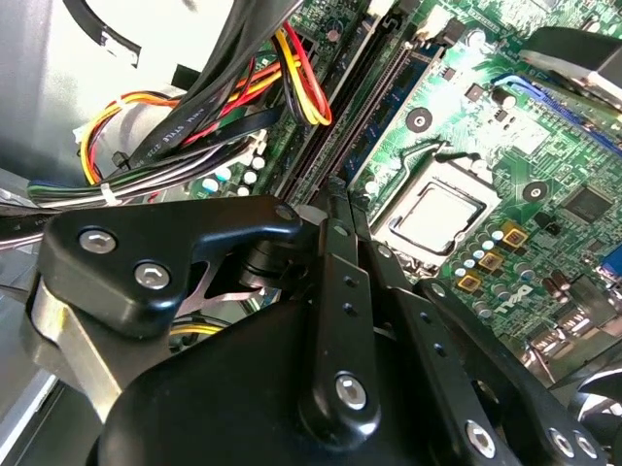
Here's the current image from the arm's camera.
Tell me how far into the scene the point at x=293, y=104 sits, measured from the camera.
4.4 in.
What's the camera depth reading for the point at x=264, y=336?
2.9 in.
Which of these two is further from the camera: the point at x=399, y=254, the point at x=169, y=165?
The point at x=399, y=254.
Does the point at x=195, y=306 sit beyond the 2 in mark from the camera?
Yes.
